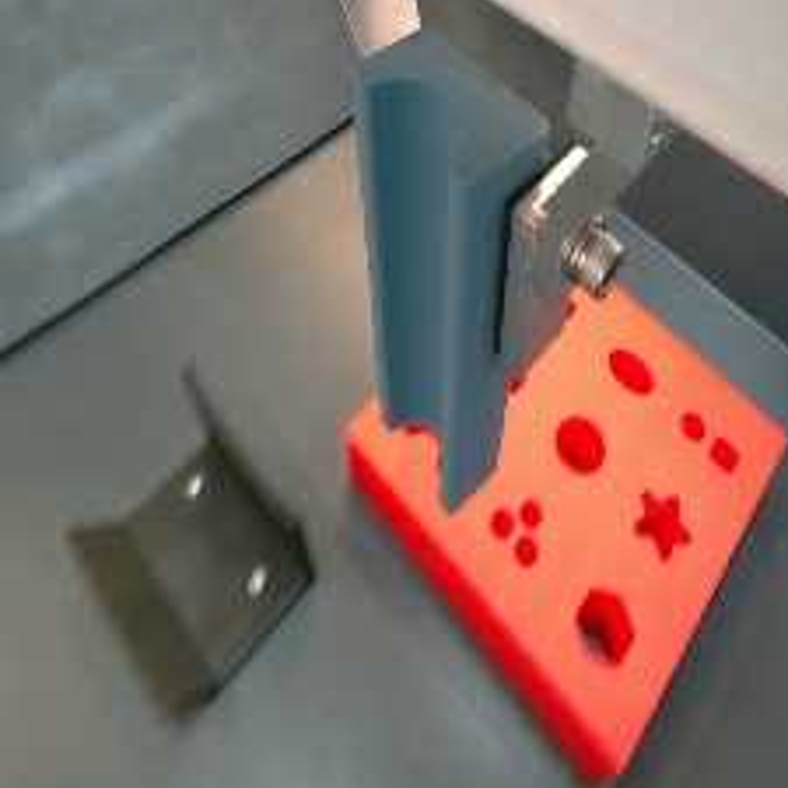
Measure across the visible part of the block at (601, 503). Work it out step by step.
Actual size ≈ 24.5 cm
Opposite edges: (458, 615), (740, 396)
Size in the image = sqrt((740 - 458)^2 + (615 - 396)^2) = 357 px
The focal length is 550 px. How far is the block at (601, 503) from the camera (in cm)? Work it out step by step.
Distance = focal length * actual size / size in the image = 550 * 24.5 / 357 = 37.7 cm
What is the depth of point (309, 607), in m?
0.37
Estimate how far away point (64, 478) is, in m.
0.40
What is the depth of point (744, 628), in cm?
35.5
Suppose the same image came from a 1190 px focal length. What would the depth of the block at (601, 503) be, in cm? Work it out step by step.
Distance = focal length * actual size / size in the image = 1190 * 24.5 / 357 = 81.7 cm
